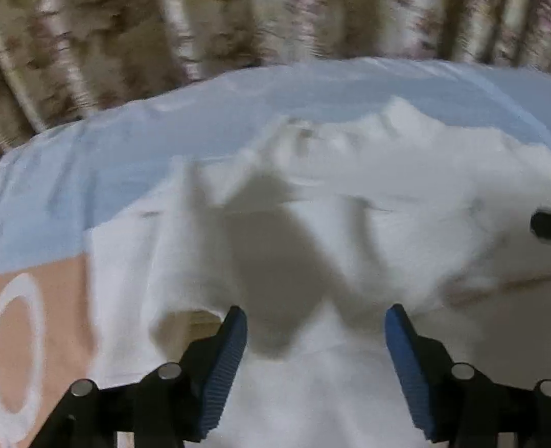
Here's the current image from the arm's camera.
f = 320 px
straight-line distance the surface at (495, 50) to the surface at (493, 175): 50.1 cm
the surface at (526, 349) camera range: 14.6 cm
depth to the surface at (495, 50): 48.1 cm
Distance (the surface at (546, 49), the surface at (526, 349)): 69.9 cm
